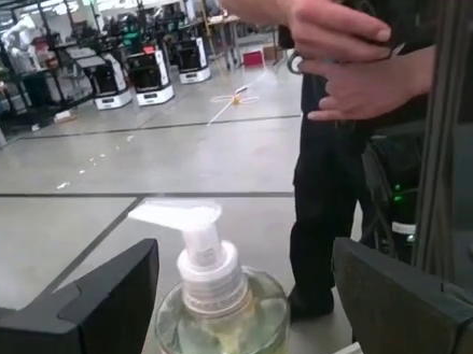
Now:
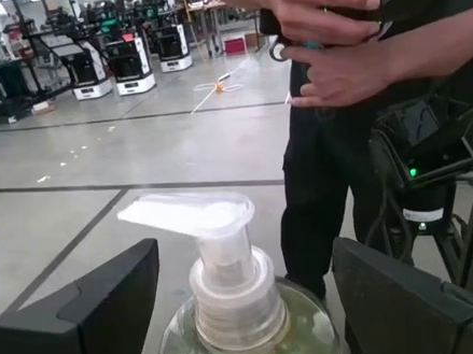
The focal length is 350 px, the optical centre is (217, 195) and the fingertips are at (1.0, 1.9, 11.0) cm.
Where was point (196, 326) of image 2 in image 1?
[183, 300]
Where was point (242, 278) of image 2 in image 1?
[215, 260]
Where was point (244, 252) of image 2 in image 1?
[215, 241]
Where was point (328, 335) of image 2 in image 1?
[279, 308]
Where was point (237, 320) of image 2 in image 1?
[210, 290]
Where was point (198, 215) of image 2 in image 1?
[185, 214]
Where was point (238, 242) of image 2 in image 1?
[210, 233]
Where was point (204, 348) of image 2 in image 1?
[189, 315]
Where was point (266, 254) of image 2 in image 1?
[234, 246]
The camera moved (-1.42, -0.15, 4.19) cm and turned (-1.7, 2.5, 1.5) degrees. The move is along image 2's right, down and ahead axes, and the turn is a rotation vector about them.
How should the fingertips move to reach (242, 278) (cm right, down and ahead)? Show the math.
Match in image 1: (215, 260)
Lens distortion: small
With the camera's turn undone = (215, 260) rotated by (1.7, -2.5, -1.5) degrees = (201, 250)
Disparity in x = 201 - 242 = -41 px
Pixels from centre = 201 - 217 = -16 px
Depth = (focal length * move right - pixels from centre * move ahead) / disparity = (350 * (-1.42) - (-16) * 4.19) / (-41) = (-497 - (-67.04)) / (-41) = -429.96 / (-41) = 10.5 cm
Right of the camera = (x - centre x) * depth / focal length = (242 - 217) * 10.5 / 350 = 0.8 cm
Down from the camera = (y - centre y) * depth / focal length = (278 - 195) * 10.5 / 350 = 2.5 cm
Offset = (right, down, depth) - fingertips = (0.8, 2.5, 10.5) - (1.0, 1.9, 11.0) = (-0.2, 0.6, -0.5) cm
Is that point where the fingertips would close? yes
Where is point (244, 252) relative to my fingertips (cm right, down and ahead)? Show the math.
Match in image 1: (215, 241)
Lens distortion: small
With the camera's turn undone = (215, 241) rotated by (1.7, -2.5, -1.5) degrees = (201, 231)
Disparity in x = 201 - 244 = -43 px
Pixels from centre = 201 - 217 = -16 px
Depth = (focal length * move right - pixels from centre * move ahead) / disparity = (350 * (-1.42) - (-16) * 4.19) / (-43) = (-497 - (-67.04)) / (-43) = -429.96 / (-43) = 10.0 cm
Right of the camera = (x - centre x) * depth / focal length = (244 - 217) * 10.0 / 350 = 0.8 cm
Down from the camera = (y - centre y) * depth / focal length = (252 - 195) * 10.0 / 350 = 1.6 cm
Offset = (right, down, depth) - fingertips = (0.8, 1.6, 10.0) - (1.0, 1.9, 11.0) = (-0.2, -0.3, -1.0) cm
Is that point where the fingertips would close? yes
